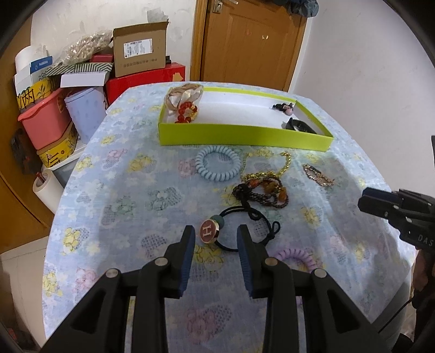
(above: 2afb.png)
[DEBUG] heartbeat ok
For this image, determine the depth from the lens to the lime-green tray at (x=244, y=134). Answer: 8.3 in
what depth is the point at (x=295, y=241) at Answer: 5.6 in
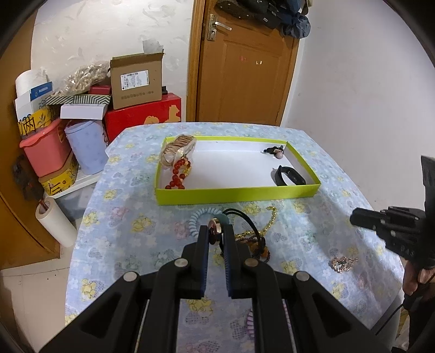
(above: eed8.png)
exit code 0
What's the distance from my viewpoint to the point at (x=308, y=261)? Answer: 7.4 in
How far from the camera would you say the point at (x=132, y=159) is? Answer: 12.4 in
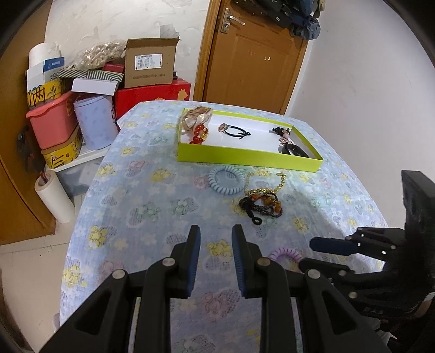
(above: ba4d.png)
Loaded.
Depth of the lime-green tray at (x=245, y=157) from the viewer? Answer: 10.3 in
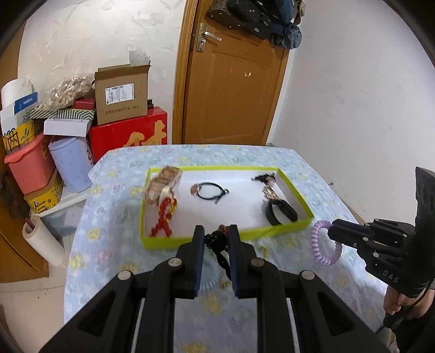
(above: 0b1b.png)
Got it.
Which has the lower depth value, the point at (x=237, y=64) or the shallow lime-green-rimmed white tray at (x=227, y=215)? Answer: the shallow lime-green-rimmed white tray at (x=227, y=215)
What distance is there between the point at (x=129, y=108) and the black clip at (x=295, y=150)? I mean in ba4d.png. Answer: 29.9 in
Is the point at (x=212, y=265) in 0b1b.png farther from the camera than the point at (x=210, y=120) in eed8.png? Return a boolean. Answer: false
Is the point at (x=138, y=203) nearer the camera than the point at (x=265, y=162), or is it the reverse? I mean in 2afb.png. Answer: the point at (x=138, y=203)
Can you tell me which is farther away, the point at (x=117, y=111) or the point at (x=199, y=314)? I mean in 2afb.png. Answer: the point at (x=117, y=111)
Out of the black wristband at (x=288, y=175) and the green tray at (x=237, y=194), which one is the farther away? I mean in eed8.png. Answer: the black wristband
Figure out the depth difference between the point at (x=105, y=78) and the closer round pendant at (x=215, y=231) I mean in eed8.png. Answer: 15.9 in
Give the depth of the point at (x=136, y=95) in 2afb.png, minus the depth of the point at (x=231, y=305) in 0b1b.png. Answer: 6.3 in
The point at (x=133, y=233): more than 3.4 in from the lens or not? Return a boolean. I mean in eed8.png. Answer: true
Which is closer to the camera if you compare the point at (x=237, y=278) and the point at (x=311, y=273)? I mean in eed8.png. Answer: the point at (x=237, y=278)
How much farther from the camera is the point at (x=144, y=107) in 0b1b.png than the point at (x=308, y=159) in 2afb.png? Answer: 17.3 in
